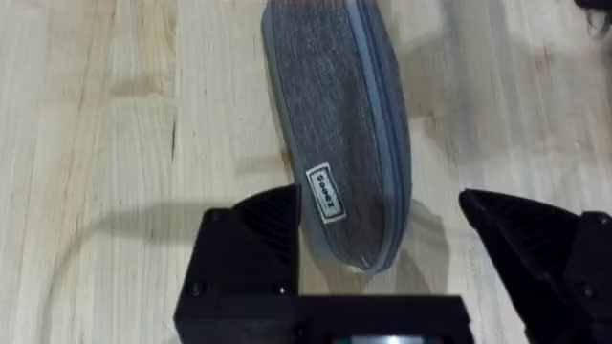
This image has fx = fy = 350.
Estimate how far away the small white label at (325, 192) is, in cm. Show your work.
Real size ≈ 3.7 cm
Opposite edges: (317, 166), (335, 220)
Size in the image = √((335 - 317)² + (220 - 166)²) = 57 px
Distance = focal length × real size / size in the image = 350 × 3.7 / 57 = 22.7 cm
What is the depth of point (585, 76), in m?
0.34
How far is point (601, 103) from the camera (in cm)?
33.3
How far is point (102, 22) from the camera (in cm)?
27.5
